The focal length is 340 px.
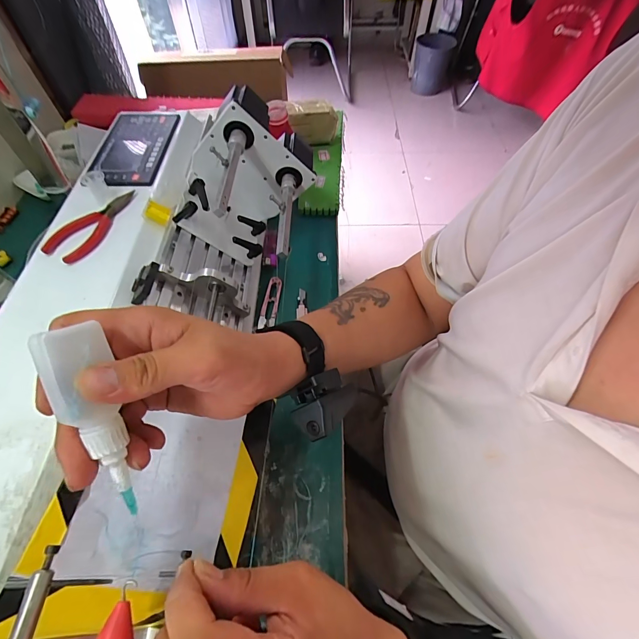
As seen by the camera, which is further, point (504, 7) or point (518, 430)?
point (504, 7)

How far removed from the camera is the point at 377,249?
1.730 m

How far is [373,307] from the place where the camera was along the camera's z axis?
0.365m

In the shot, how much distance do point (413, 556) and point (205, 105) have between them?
908 mm

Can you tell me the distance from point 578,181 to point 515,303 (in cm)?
8.7

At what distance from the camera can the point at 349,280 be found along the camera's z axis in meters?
1.604

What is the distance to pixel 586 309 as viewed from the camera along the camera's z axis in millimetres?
200

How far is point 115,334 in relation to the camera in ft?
0.683

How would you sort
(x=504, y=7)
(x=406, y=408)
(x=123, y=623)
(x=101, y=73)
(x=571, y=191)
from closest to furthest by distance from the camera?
1. (x=123, y=623)
2. (x=571, y=191)
3. (x=406, y=408)
4. (x=101, y=73)
5. (x=504, y=7)

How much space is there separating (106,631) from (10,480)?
0.158 m

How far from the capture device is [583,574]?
19.2 centimetres

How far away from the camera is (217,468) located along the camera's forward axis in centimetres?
30.0

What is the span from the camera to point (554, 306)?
221mm

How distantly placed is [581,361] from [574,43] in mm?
2509

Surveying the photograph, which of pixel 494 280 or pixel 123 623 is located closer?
pixel 123 623

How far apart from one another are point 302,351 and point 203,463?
13.1 centimetres

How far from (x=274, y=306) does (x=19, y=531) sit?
344 millimetres

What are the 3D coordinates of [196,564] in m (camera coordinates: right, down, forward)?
(-0.072, 0.143, 0.201)

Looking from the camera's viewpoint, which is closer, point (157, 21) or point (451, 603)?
point (451, 603)

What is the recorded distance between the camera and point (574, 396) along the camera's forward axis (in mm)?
205

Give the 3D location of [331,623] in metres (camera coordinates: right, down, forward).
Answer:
(0.007, 0.180, 0.203)

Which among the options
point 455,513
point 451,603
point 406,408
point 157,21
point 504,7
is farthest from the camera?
point 504,7

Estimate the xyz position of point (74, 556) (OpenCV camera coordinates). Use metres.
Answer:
(-0.166, 0.161, 0.232)
